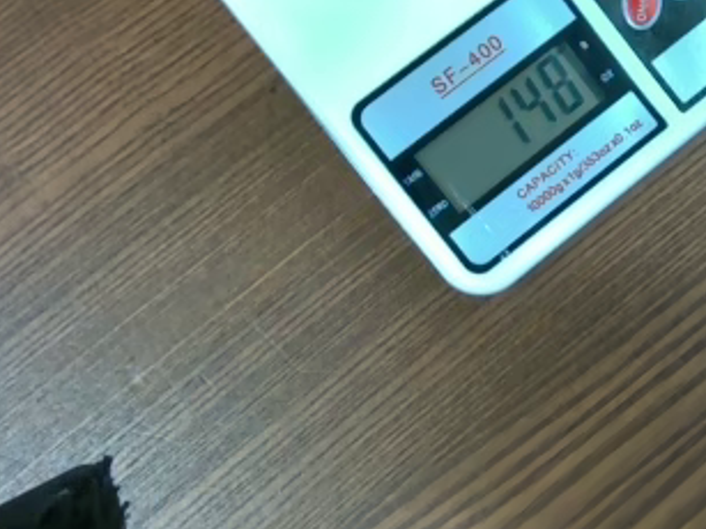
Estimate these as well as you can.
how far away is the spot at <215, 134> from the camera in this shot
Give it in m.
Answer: 0.225 m
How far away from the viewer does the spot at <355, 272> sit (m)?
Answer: 0.216 m
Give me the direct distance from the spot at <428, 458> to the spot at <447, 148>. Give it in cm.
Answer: 8.6 cm
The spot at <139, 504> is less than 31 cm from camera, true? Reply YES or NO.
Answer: YES
